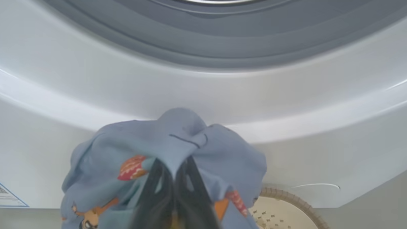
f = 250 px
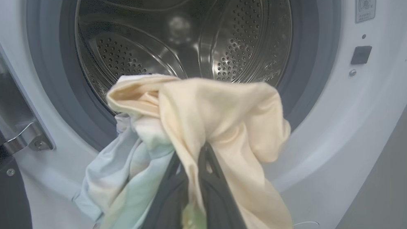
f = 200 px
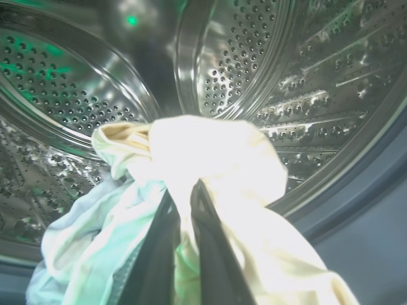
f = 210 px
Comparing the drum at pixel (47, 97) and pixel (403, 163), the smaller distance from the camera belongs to pixel (403, 163).
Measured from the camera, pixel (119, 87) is 350 millimetres away.
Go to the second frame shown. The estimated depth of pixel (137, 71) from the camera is 580 millimetres.
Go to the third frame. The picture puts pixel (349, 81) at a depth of 268 millimetres.
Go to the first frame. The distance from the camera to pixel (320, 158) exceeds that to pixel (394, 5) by 125 millimetres.
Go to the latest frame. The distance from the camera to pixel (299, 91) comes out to 341 millimetres.
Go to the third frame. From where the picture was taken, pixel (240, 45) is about 364 millimetres away.
